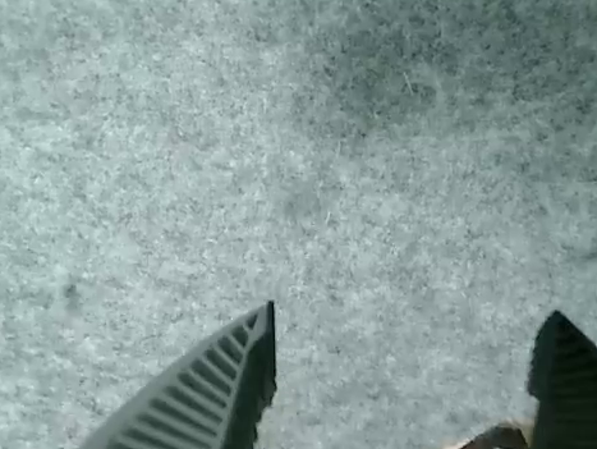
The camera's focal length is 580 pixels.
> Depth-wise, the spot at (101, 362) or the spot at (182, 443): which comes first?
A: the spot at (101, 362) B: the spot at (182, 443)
B
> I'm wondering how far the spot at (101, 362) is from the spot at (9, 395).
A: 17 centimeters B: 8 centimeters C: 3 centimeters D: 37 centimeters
C
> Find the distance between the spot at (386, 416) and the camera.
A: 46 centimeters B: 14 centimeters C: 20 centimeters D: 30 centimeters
C
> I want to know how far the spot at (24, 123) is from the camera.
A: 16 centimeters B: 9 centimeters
A
